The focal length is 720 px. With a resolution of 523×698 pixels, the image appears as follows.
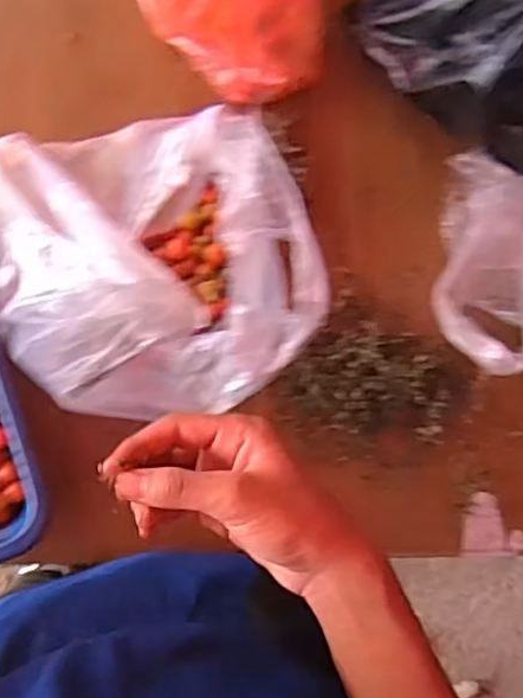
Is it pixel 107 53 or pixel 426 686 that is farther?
pixel 107 53

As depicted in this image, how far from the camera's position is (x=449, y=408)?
26.33 inches

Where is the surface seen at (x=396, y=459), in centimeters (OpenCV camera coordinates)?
(12.4, 10.7, 68.0)

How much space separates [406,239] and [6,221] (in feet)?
1.212

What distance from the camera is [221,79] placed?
0.714 m

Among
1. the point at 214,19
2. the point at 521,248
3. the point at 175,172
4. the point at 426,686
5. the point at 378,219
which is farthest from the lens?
the point at 378,219

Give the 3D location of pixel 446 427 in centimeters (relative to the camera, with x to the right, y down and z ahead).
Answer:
(16.6, 7.6, 67.4)

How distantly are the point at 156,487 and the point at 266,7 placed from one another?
1.521 feet

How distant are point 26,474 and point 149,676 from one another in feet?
0.847

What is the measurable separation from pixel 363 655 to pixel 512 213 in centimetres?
35.3

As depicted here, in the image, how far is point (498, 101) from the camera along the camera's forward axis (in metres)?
0.652

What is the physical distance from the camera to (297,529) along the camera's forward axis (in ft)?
1.147

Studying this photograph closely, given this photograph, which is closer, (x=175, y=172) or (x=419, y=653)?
(x=419, y=653)

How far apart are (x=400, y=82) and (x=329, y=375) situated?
263 millimetres

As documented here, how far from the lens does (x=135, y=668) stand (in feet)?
1.100

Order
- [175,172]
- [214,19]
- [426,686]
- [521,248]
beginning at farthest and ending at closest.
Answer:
[214,19] → [521,248] → [175,172] → [426,686]

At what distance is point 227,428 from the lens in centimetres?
38.0

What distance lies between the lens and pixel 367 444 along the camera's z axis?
681 millimetres

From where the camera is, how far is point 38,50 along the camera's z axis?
0.698 m

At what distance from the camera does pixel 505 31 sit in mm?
610

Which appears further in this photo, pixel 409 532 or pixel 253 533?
pixel 409 532

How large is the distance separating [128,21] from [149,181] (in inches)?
10.03

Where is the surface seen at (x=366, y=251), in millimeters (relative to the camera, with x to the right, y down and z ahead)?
(95, -83, 720)
